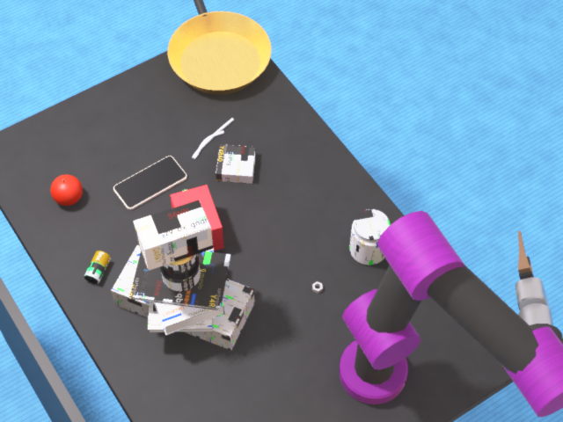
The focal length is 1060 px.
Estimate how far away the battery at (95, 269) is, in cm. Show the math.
Actual span ~ 6.8 cm
Endpoints: (89, 282), (104, 252)
Span in the image = sqrt((104 - 89)**2 + (282 - 252)**2) = 34 px
Depth = focal length * actual span / span in the image = 1060 * 6.8 / 34 = 212.0 cm
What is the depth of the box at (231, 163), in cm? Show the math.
Actual span ~ 7.8 cm
Endpoints: (217, 162), (253, 165)
Span in the image = sqrt((253 - 217)**2 + (165 - 162)**2) = 36 px
Depth = focal length * actual span / span in the image = 1060 * 7.8 / 36 = 229.7 cm
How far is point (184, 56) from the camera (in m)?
2.498
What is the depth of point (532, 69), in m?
3.631
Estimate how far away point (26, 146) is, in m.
2.362
